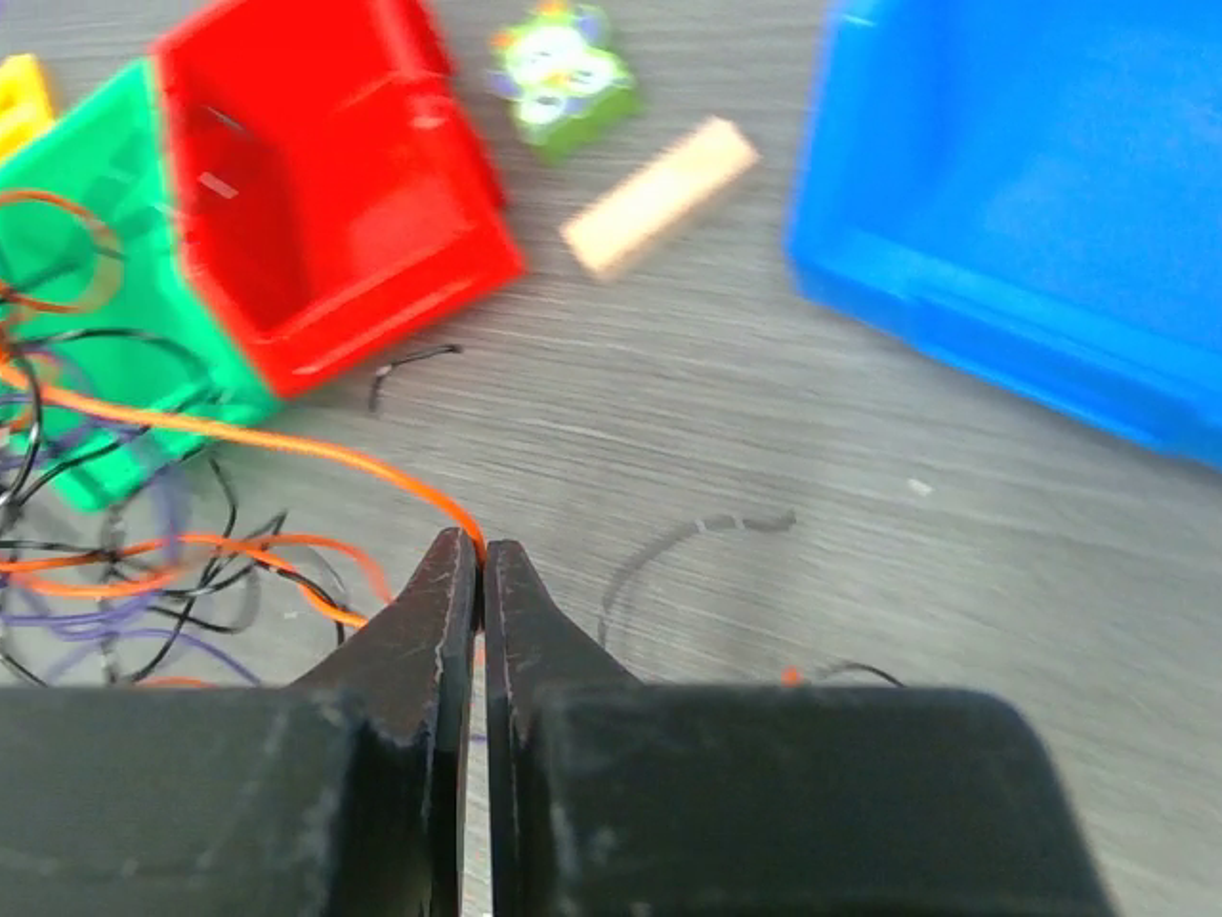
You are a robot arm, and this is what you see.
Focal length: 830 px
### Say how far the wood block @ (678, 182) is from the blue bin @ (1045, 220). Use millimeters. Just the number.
124

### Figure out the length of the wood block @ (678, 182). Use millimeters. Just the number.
76

